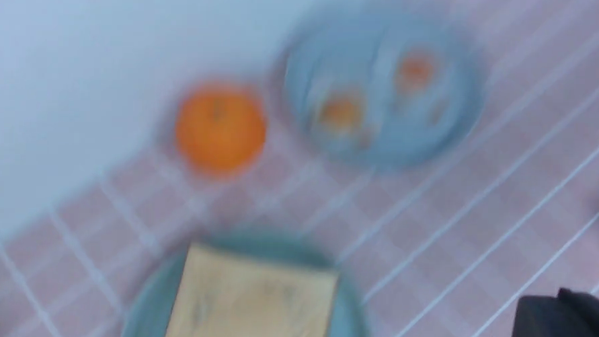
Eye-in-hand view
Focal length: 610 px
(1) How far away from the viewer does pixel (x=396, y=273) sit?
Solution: It's about 51.9 centimetres away.
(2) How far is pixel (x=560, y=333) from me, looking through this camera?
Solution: About 9.8 centimetres from the camera.
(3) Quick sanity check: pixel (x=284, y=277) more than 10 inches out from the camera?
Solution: yes
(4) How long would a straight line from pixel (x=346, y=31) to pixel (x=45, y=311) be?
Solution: Estimated: 39.2 centimetres.
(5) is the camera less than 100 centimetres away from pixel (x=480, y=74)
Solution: yes
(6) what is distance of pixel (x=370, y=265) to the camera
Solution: The camera is 52.4 centimetres from pixel (x=370, y=265).
